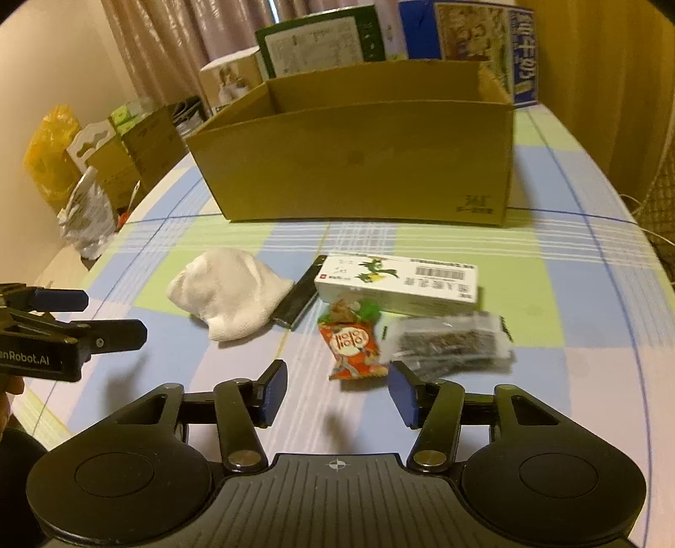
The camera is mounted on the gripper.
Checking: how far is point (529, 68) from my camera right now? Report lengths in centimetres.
42.7 centimeters
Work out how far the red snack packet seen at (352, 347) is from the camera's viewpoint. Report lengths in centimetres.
21.6 centimeters
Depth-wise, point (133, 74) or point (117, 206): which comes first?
point (117, 206)
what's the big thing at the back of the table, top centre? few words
an open brown cardboard box
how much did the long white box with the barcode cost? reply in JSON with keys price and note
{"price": null, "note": "can't tell the cost from the photo"}
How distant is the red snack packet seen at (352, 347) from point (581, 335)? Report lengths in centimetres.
18.5 centimeters
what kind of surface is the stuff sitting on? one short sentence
The items are on a table covered with a plaid cloth in blue, green, white and pink.
